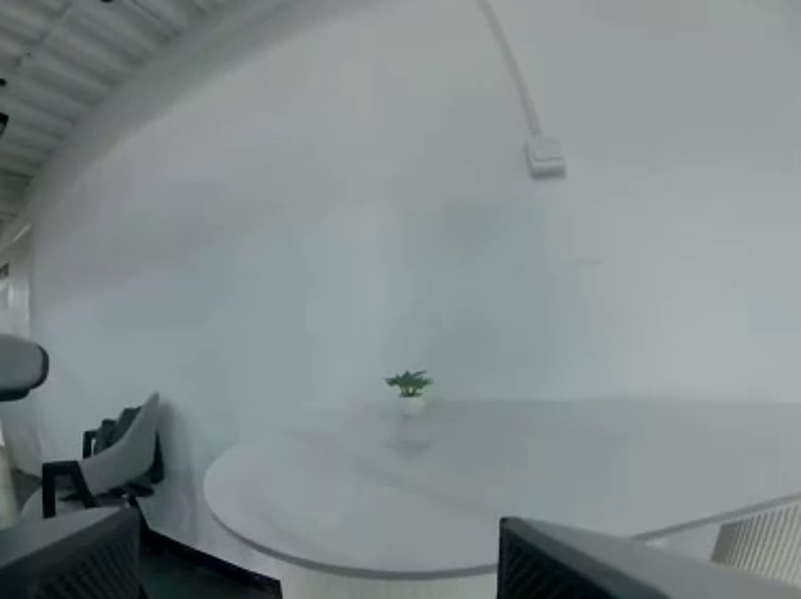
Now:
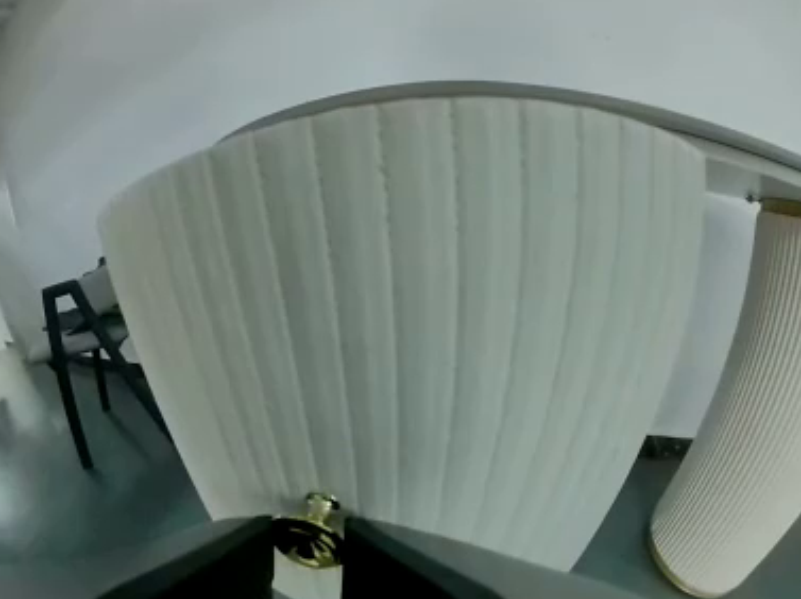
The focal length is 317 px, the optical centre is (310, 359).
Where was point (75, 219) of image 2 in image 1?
[85, 368]
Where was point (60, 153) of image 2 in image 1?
[81, 302]
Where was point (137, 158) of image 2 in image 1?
[150, 335]
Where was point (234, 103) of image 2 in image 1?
[245, 311]
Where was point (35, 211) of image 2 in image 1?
[49, 343]
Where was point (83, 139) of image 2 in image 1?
[104, 298]
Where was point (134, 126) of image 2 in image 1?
[152, 304]
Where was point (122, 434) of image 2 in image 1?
hidden
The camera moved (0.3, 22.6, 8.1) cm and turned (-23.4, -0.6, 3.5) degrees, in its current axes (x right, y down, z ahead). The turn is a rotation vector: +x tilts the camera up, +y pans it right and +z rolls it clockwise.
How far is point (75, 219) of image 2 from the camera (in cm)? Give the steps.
Match in image 1: (85, 368)
Lens distortion: too large to triangulate
Estimated depth ~ 130.9 cm
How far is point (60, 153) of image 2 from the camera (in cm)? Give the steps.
Match in image 1: (81, 302)
Lens distortion: too large to triangulate
Estimated depth ~ 117.3 cm
